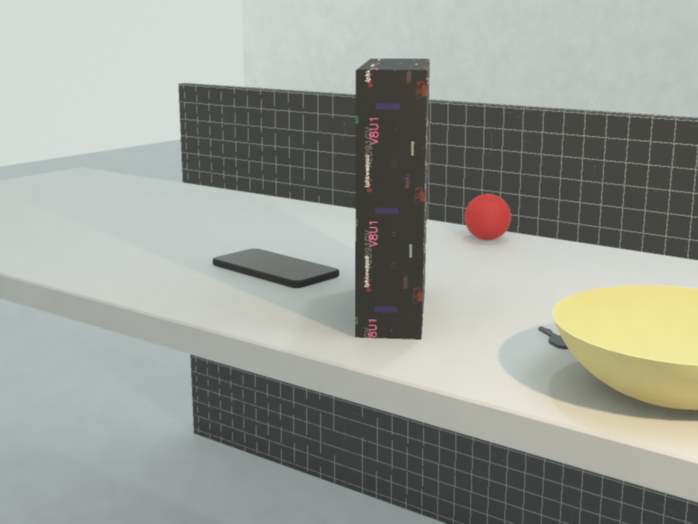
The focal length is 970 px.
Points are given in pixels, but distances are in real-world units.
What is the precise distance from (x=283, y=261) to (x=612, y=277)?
1.170 feet

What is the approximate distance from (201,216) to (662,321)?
0.71 meters

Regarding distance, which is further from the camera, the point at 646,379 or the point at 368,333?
the point at 368,333

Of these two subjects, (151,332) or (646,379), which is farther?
(151,332)

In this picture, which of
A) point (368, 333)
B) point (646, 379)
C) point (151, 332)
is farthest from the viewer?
point (151, 332)

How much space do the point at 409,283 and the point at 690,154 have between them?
2.226 feet

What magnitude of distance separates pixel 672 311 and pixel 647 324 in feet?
0.08

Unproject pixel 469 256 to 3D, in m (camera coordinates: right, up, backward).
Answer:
(0.140, 0.007, -1.127)

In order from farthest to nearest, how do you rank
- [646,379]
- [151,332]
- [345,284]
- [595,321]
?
[345,284], [151,332], [595,321], [646,379]

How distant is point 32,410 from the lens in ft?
7.26

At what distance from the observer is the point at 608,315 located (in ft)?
2.65

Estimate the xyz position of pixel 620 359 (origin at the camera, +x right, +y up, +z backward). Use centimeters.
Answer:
(18.6, -6.7, -66.7)

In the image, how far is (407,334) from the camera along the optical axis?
848 millimetres

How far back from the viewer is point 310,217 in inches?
52.24

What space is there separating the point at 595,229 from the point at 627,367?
0.81 meters

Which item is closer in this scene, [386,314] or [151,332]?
[386,314]

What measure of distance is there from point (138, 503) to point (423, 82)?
1257 mm

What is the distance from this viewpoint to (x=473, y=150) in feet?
5.07

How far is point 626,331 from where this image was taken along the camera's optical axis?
806 mm

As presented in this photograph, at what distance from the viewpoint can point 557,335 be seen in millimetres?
850

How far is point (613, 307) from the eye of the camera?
0.81m

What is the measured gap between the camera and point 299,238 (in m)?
1.21

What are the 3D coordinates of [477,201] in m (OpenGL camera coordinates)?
(0.156, 0.074, -1.182)
